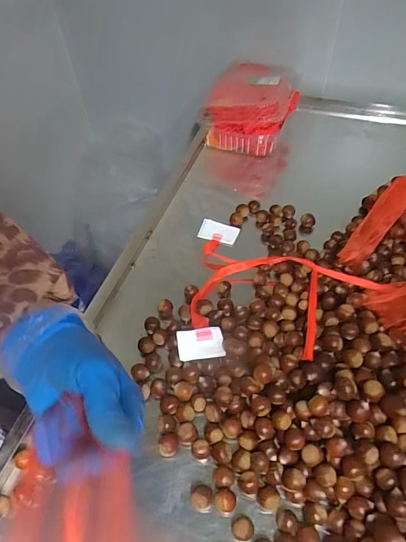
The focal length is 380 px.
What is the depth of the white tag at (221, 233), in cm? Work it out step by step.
Opposite edges: (200, 227), (237, 238)
Physical span ≈ 6.7 cm
Apparent span = √((237 - 200)² + (238 - 227)²) = 39 px
Distance = focal length × physical span / apparent span = 380 × 6.7 / 39 = 65.3 cm
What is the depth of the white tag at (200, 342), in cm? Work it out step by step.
Opposite edges: (177, 347), (223, 341)
Physical span ≈ 6.1 cm
Apparent span = √((223 - 177)² + (347 - 341)²) = 46 px
Distance = focal length × physical span / apparent span = 380 × 6.1 / 46 = 50.4 cm
